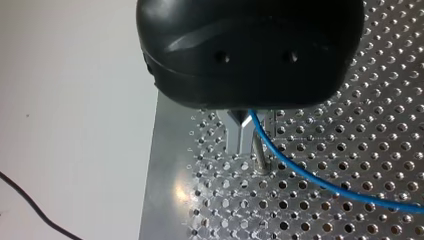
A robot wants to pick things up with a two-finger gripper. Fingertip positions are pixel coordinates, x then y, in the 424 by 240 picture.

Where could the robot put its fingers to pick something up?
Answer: [[323, 200], [333, 172]]

